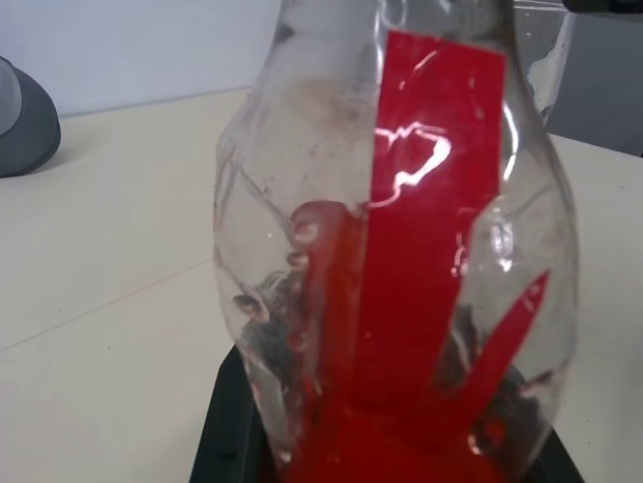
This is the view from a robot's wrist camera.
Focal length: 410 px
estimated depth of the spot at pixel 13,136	36.6 centimeters
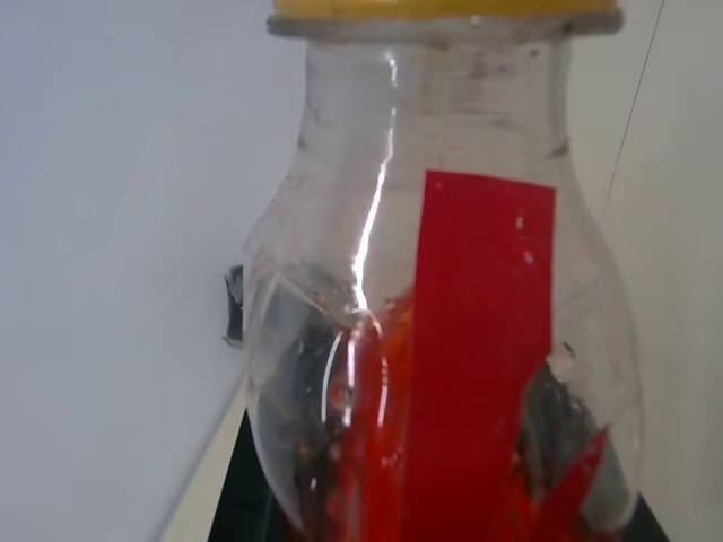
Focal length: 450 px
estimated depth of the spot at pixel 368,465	7.0 centimeters
